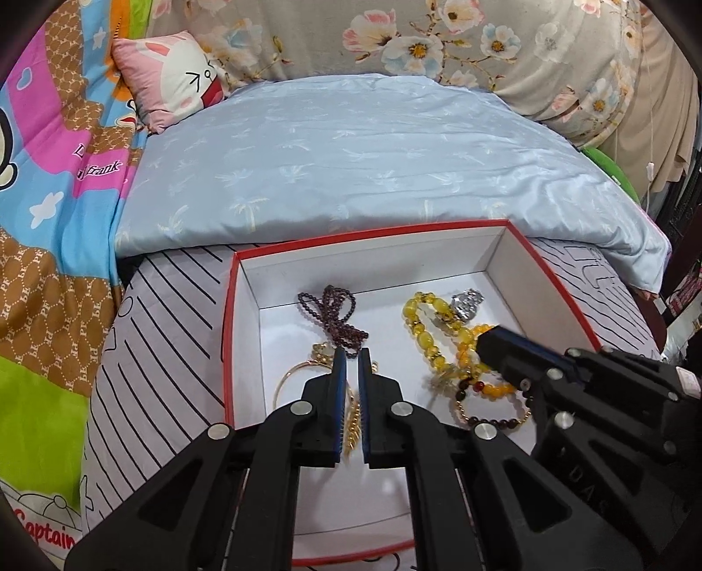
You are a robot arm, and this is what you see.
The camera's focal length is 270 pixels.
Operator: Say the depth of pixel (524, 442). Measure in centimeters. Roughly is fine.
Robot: 14 cm
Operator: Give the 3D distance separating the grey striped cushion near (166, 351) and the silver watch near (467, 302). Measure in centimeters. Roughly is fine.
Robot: 25 cm
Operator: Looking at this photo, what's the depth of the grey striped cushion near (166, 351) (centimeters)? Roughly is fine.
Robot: 18 cm
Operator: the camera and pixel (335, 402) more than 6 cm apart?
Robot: Yes
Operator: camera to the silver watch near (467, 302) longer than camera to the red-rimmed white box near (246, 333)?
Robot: Yes
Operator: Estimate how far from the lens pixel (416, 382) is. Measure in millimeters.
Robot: 178 mm
